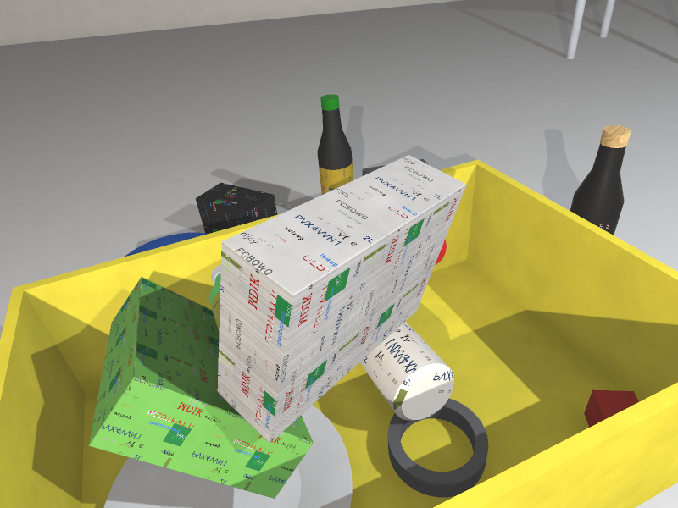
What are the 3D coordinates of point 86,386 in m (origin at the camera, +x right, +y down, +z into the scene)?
(-0.317, 0.167, 0.590)

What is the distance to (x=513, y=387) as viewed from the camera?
55.0cm

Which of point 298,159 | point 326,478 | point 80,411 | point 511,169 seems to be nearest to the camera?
point 326,478

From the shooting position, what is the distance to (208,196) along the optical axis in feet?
2.770

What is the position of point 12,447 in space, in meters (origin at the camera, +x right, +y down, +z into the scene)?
(-0.259, 0.154, 0.373)

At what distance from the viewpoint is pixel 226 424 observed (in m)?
0.372

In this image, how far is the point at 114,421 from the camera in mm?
338

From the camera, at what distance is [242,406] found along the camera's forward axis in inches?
14.37

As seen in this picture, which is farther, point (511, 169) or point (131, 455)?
point (511, 169)

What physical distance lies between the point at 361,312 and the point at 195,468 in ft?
0.598

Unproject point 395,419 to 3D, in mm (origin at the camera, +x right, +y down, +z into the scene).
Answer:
(60, 176, 499)

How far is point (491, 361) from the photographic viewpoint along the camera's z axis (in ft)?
1.912

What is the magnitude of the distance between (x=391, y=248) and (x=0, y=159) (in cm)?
138.5

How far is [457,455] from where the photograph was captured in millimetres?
486

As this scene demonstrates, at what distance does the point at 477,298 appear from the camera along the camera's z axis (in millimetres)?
680

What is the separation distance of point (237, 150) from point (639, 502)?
42.43 inches

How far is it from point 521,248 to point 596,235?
12.5cm

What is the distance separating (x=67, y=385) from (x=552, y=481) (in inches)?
19.96

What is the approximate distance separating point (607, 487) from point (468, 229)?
1.374 ft

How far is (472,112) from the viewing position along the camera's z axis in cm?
131.7

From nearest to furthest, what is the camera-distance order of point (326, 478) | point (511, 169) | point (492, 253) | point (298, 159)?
point (326, 478) → point (492, 253) → point (511, 169) → point (298, 159)

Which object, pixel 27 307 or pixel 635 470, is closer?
pixel 635 470

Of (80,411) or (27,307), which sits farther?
(80,411)
